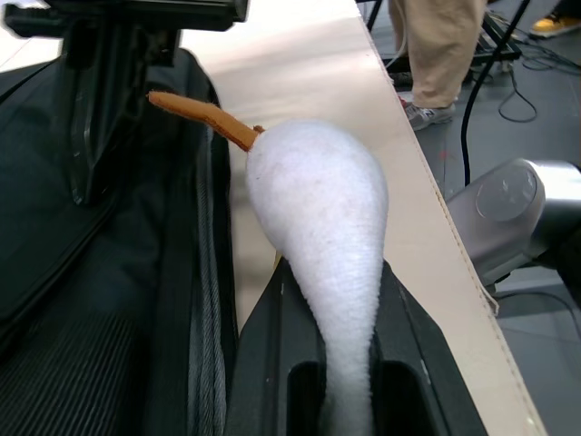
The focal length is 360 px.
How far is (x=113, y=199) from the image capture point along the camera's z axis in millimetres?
137

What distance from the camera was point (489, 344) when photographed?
0.12m

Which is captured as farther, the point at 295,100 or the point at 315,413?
the point at 295,100

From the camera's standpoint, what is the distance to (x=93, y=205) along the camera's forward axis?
132 millimetres

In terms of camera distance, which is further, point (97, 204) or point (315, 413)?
point (97, 204)

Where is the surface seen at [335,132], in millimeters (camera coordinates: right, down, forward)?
(11, -20, 85)

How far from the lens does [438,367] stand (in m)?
0.06

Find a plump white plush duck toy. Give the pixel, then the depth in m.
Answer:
[318, 182], 0.071 m

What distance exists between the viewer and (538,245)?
29.9cm

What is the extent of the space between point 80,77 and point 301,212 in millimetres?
113

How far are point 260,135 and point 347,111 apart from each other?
0.498 feet

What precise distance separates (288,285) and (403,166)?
5.54 inches

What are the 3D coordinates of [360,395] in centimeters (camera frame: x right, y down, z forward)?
(1.2, 3.0, 6.0)

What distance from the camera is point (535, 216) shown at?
291mm

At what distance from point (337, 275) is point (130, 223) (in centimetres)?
9.9

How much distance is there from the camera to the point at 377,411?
0.199 feet

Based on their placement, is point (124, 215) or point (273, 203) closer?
point (273, 203)

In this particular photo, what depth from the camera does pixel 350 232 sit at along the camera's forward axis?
66mm
